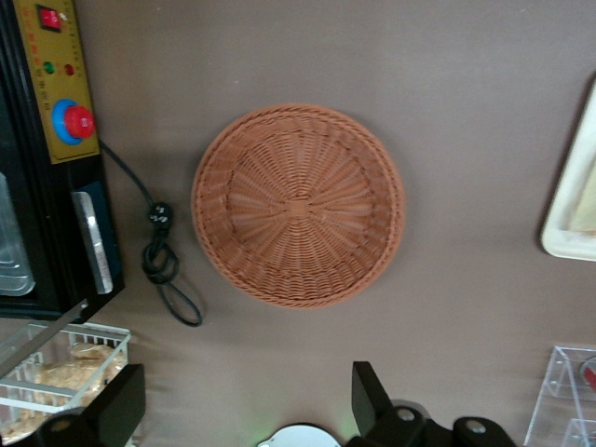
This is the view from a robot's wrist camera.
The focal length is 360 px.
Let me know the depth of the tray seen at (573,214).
Approx. 0.507 meters.
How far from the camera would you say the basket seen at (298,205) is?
Approx. 0.534 meters.
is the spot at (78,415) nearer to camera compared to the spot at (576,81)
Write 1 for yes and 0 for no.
1
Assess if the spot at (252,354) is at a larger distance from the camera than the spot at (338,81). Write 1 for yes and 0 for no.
1
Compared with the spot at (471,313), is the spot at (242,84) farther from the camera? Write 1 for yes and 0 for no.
0
